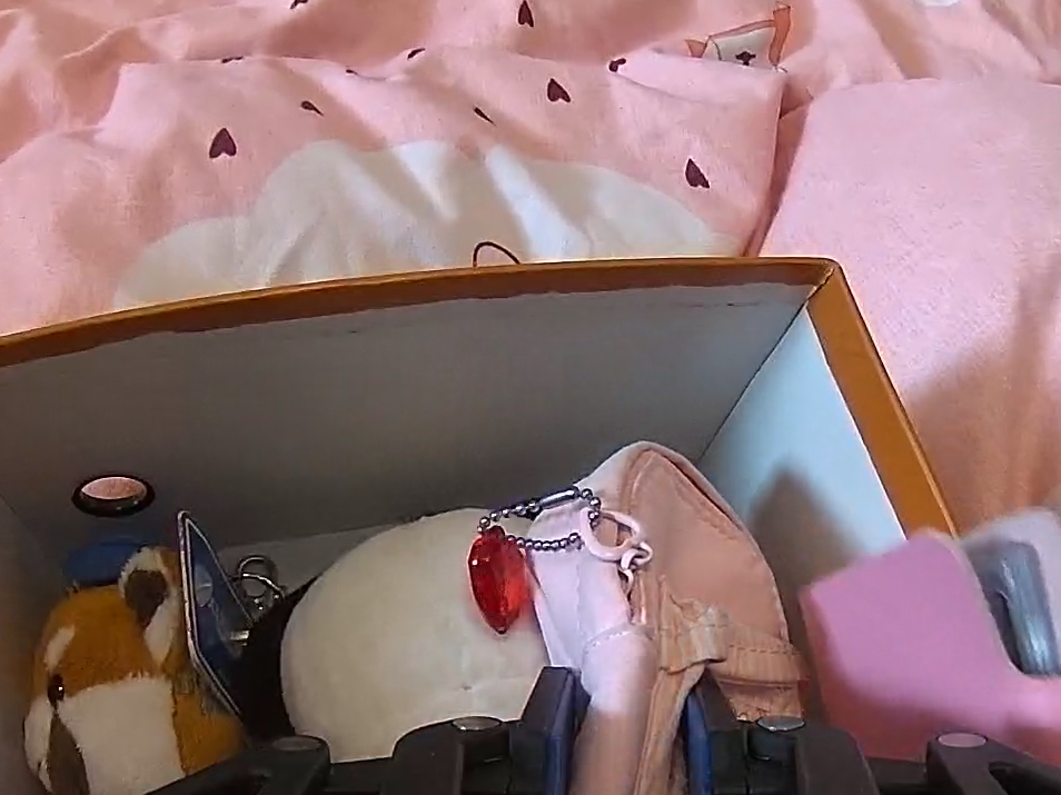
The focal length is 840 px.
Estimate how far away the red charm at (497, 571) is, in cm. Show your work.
True size ~ 2.1 cm
Edge pixels: (490, 527), (508, 630)
Size in pixels = sqrt((508 - 490)**2 + (630 - 527)**2) = 105 px
Depth = focal length * true size / size in pixels = 840 * 2.1 / 105 = 16.8 cm
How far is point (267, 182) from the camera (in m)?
0.248
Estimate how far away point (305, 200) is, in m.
0.252
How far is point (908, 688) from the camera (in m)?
0.139
